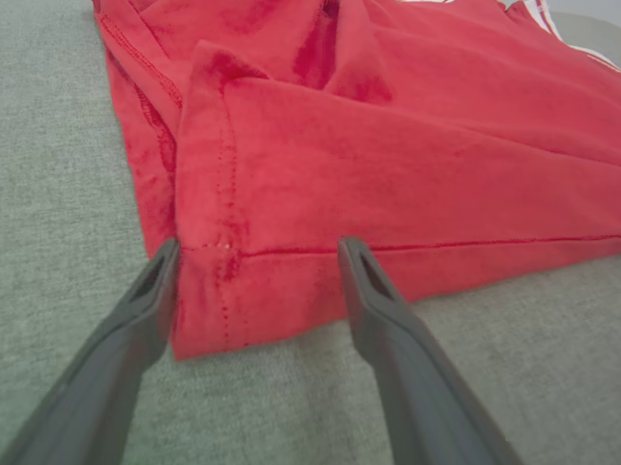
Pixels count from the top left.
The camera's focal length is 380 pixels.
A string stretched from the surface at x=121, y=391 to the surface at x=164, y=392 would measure 3 cm.
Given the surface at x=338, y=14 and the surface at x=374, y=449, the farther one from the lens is the surface at x=338, y=14.
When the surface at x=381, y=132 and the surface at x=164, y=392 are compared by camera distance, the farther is the surface at x=381, y=132.
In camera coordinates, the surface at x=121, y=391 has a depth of 7 cm.
